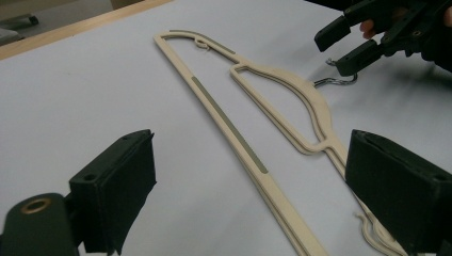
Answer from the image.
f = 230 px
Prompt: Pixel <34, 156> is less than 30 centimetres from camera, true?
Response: Yes.

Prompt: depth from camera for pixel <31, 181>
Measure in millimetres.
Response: Roughly 189 millimetres.

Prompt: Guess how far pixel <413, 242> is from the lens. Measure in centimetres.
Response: Looks like 6.6 centimetres.

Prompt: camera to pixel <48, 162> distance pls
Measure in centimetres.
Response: Estimated at 20.2 centimetres.

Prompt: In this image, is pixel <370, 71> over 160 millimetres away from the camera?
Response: Yes.

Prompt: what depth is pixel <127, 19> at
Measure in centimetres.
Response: Maybe 40.1 centimetres.

